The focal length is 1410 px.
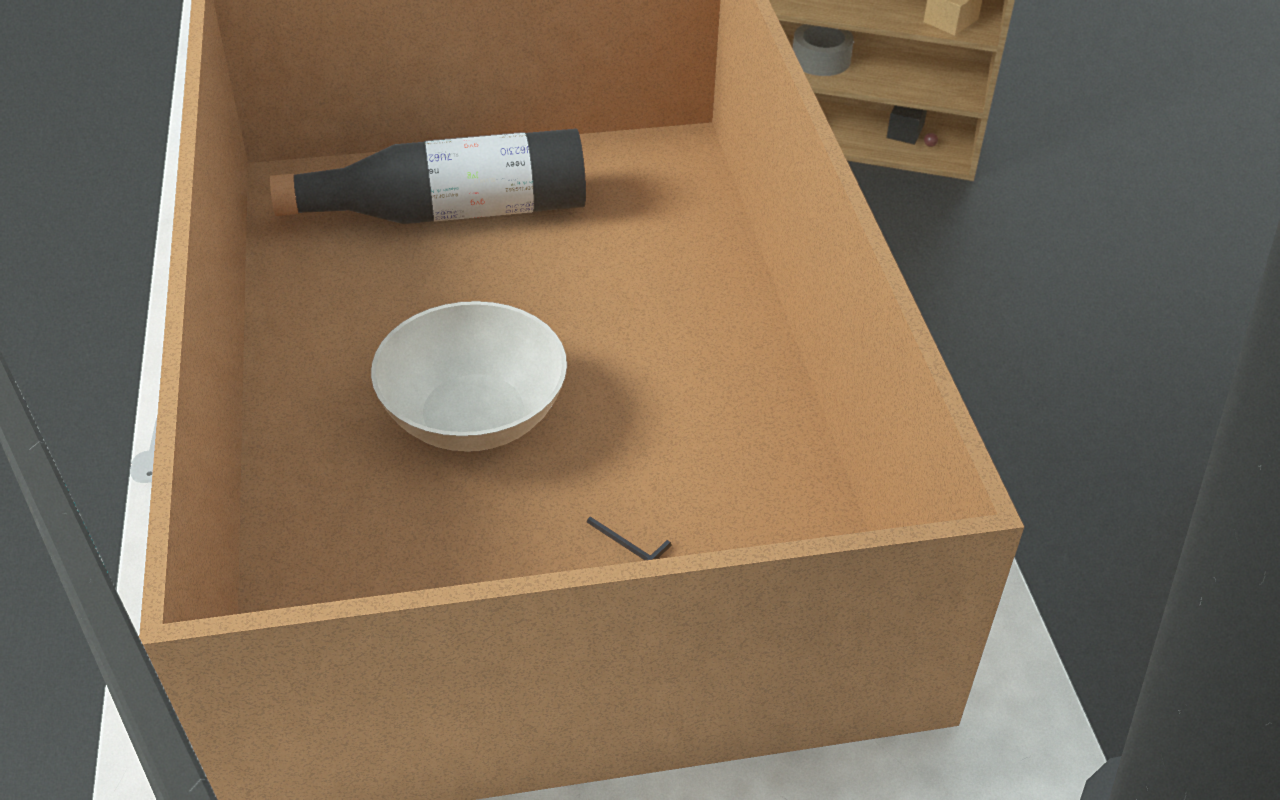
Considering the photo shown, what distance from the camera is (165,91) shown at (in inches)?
106.74

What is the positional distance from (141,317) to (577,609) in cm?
179.7

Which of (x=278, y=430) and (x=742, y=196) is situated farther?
(x=742, y=196)

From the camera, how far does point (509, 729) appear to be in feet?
2.30

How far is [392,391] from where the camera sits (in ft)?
3.01

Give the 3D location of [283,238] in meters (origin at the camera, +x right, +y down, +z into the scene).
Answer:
(-0.269, -0.122, 1.066)

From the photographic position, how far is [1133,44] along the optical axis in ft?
9.53

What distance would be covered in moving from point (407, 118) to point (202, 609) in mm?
536

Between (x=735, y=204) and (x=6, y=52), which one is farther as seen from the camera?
(x=6, y=52)

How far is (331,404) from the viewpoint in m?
0.94

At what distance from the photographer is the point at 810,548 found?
25.54 inches

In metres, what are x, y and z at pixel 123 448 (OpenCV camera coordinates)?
(-0.749, 0.070, 2.052)

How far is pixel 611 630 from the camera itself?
659 millimetres

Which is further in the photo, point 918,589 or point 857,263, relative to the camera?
point 857,263

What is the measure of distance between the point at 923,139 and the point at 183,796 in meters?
2.51

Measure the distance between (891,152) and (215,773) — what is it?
2125 mm

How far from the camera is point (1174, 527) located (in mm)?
1984

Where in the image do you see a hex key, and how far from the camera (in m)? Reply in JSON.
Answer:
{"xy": [627, 543], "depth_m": 0.858}
